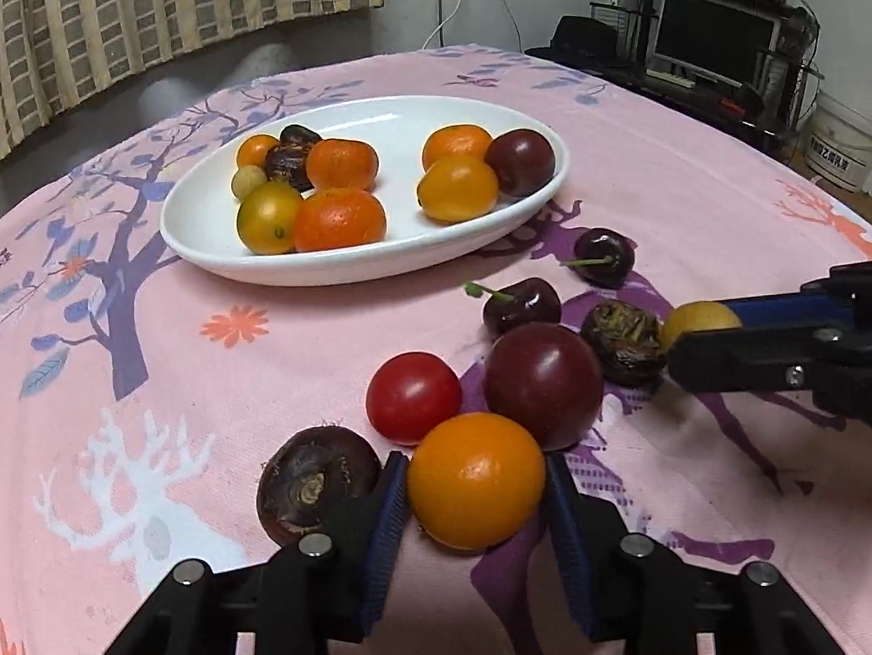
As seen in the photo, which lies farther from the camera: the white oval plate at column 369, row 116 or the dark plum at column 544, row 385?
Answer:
For the white oval plate at column 369, row 116 versus the dark plum at column 544, row 385, the deeper object is the white oval plate.
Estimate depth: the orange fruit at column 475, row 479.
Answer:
Relative to the camera, the orange fruit at column 475, row 479 sits at a depth of 10.3 centimetres.
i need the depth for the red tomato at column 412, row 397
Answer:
Seen from the camera, the red tomato at column 412, row 397 lies at a depth of 12.9 centimetres.
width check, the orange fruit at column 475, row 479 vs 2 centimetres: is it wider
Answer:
yes
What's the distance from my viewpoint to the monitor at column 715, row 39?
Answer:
Along the camera's viewing axis, the monitor at column 715, row 39 is 93.8 centimetres out.
